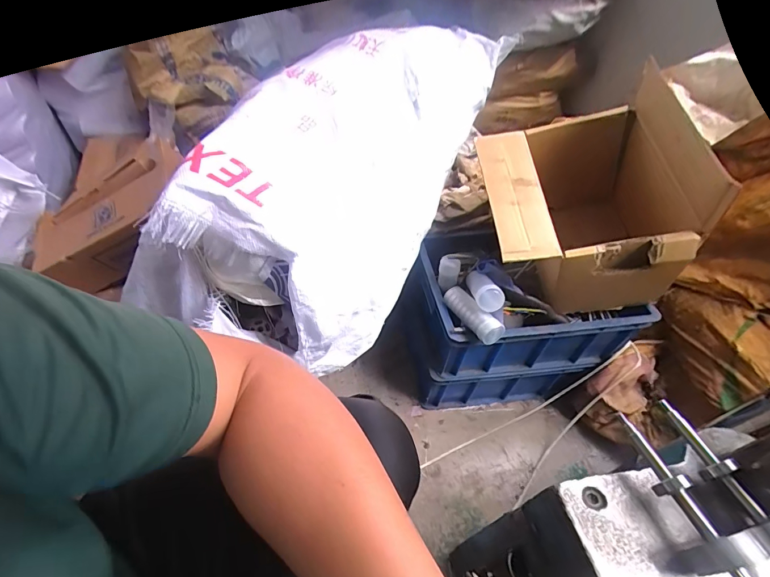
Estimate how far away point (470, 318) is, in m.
0.669
